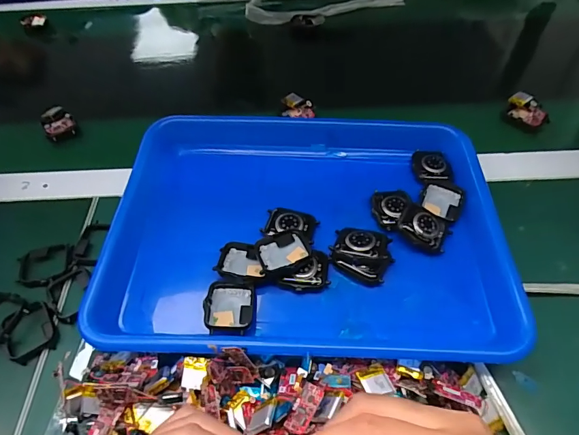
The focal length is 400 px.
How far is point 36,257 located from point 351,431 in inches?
12.97

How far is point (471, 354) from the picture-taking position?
284 millimetres

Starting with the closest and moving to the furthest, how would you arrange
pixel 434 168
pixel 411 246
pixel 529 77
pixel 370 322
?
pixel 370 322, pixel 411 246, pixel 434 168, pixel 529 77

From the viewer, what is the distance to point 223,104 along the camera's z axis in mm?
1136

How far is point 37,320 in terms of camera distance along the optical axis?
323 millimetres

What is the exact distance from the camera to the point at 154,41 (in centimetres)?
114.4

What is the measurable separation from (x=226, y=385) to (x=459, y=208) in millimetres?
253

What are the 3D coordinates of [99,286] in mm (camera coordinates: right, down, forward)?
(-146, 52, 307)

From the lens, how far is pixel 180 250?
1.212 ft

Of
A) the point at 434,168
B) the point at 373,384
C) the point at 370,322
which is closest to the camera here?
the point at 373,384

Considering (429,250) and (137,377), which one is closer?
(137,377)

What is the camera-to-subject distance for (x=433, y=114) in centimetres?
102.4

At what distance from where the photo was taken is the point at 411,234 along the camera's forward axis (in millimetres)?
338

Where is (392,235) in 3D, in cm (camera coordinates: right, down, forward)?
(8.9, 1.6, 35.0)

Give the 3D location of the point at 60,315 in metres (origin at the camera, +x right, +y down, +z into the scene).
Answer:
(-0.188, 0.080, 0.329)

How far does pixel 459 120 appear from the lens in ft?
3.329

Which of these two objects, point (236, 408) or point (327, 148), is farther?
point (327, 148)

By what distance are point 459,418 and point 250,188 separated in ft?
0.955

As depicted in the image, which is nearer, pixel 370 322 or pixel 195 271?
pixel 370 322

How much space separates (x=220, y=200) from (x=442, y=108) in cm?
81.5

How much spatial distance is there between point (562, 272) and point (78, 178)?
485 mm

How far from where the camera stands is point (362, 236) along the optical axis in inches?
13.18

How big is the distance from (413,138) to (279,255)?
0.651 ft
